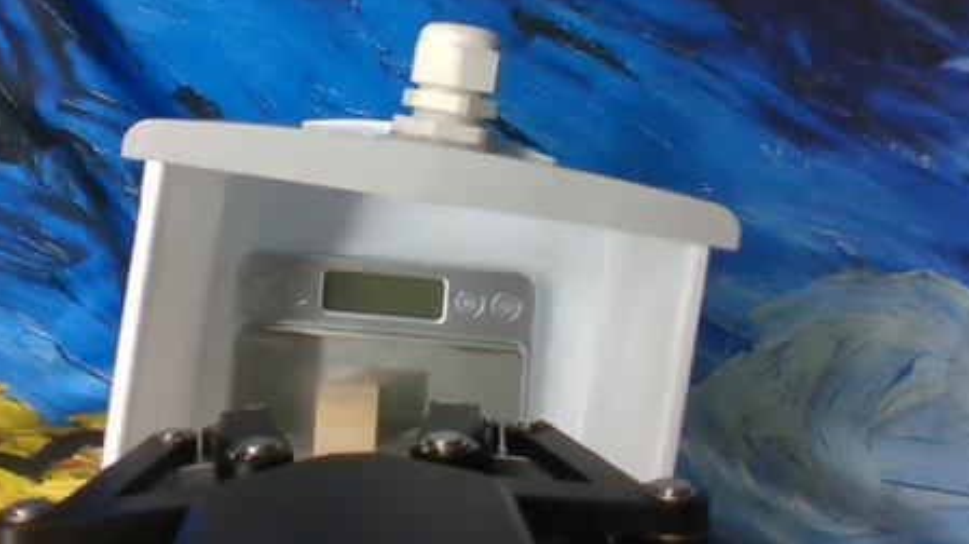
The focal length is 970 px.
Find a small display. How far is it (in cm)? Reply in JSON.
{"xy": [359, 292], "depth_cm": 33.7}
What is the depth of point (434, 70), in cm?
28.3
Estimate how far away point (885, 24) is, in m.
0.44
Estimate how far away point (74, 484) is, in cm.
47.0
